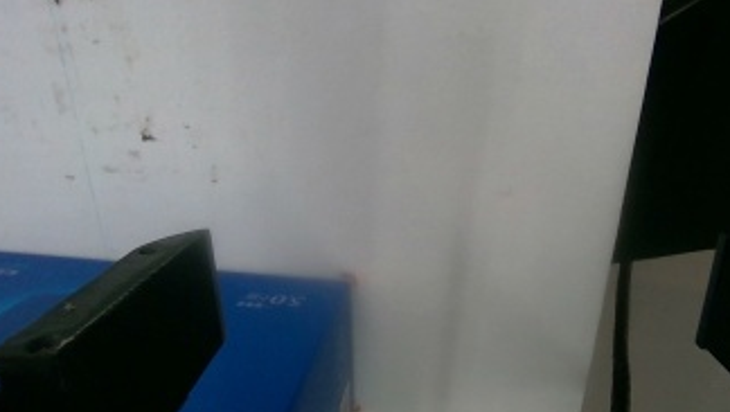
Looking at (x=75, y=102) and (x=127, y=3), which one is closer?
(x=127, y=3)

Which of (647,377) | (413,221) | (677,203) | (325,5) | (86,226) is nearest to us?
(325,5)

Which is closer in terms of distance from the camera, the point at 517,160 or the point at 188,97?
the point at 517,160

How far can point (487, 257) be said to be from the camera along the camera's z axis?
26.7cm

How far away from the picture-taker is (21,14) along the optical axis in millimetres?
271

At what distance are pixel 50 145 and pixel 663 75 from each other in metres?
0.406

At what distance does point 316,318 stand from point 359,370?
0.078m

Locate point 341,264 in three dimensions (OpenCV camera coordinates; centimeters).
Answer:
(-1.3, 3.4, 28.5)

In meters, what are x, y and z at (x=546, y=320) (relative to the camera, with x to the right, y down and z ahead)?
(0.106, 0.067, 0.273)

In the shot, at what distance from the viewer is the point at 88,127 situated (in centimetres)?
28.6

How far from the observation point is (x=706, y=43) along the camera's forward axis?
33.5 centimetres

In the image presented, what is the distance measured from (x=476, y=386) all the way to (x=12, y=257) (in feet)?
0.962

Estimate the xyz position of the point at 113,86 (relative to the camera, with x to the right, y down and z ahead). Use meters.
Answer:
(-0.132, -0.063, 0.275)

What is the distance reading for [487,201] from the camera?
257mm

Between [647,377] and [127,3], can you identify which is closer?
[127,3]

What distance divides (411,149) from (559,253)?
9.9 cm

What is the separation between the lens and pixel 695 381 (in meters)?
0.970

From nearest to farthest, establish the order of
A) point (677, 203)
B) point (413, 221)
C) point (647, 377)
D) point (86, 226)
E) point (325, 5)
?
1. point (325, 5)
2. point (413, 221)
3. point (86, 226)
4. point (677, 203)
5. point (647, 377)

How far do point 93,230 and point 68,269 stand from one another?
26 millimetres

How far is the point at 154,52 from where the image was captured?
26.5 centimetres

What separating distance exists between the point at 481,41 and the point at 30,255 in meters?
0.295

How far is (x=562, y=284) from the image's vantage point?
26.4cm

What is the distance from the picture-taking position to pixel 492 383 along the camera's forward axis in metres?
0.293
